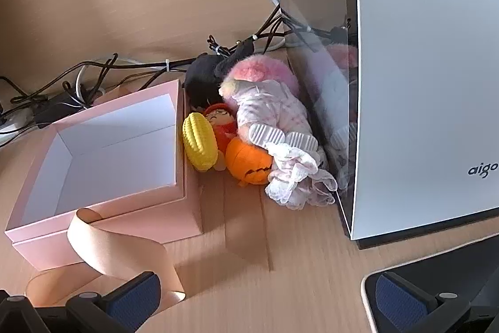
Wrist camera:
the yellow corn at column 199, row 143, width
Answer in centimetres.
2.8 centimetres
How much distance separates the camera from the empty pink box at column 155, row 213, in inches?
10.6 inches
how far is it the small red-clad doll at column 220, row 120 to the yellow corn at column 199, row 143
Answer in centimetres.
7.2 centimetres
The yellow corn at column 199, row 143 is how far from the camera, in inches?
11.3 inches
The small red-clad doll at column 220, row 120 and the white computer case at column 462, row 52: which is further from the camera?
the small red-clad doll
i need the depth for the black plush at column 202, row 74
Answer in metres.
0.393 metres
